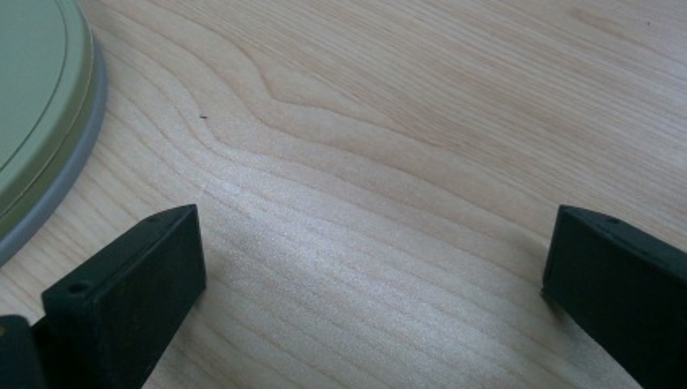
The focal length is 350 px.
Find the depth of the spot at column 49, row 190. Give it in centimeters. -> Roughly 10.4 centimeters from the viewpoint.
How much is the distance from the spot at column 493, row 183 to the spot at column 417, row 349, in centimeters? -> About 5.5 centimeters, straight-line.
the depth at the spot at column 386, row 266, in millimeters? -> 98 millimeters, roughly.
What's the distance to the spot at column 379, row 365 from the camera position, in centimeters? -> 8.7 centimeters, roughly.
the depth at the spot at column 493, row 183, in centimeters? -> Roughly 10.9 centimeters.
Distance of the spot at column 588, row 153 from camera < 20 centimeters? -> yes
